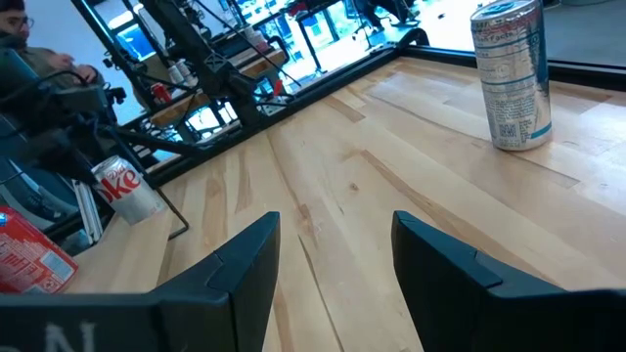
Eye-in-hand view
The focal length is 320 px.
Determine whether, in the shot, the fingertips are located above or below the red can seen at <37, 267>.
The fingertips appear above the red can seen at <37, 267> in the shot.
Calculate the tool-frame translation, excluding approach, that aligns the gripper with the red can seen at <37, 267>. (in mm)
The alignment correction needed for the red can seen at <37, 267> in the tool frame is 329 millimetres left and 171 millimetres down.
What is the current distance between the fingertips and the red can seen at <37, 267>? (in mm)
The red can seen at <37, 267> lies roughly 424 millimetres from the fingertips.
